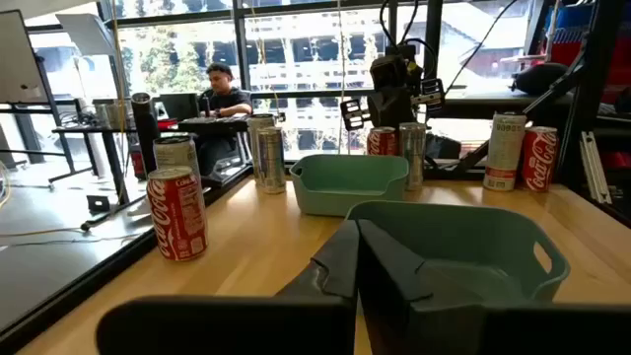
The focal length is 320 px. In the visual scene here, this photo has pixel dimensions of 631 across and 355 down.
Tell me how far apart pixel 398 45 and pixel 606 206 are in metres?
0.469

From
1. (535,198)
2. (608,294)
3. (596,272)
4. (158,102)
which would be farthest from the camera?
(158,102)

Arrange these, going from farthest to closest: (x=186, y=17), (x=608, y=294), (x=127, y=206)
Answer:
(x=186, y=17) > (x=127, y=206) > (x=608, y=294)

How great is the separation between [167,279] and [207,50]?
3.639 metres

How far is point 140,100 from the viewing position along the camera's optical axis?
2007mm

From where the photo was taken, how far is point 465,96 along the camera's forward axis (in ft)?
3.479

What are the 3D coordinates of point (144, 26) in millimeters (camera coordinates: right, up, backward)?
(-1918, 1703, -3484)

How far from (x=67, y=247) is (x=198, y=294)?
8.219ft

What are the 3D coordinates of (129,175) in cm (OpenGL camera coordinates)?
(-192.3, 5.6, -322.9)

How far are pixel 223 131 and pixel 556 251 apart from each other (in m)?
2.205

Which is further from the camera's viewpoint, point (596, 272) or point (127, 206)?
point (127, 206)

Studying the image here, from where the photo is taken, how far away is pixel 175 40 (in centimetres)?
350.9

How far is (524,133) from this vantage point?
0.622 m

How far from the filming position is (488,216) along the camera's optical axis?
1.239 ft

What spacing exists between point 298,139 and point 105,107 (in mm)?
1965

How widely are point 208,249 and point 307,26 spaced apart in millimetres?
3408

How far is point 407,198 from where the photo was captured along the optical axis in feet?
2.054

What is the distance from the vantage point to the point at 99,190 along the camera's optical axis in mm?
3189

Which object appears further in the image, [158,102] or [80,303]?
[158,102]

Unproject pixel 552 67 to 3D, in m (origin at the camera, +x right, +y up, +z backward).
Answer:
(0.788, 0.380, -1.062)

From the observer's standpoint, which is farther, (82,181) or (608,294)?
(82,181)

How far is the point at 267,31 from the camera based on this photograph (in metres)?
3.455

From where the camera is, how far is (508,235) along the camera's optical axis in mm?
369
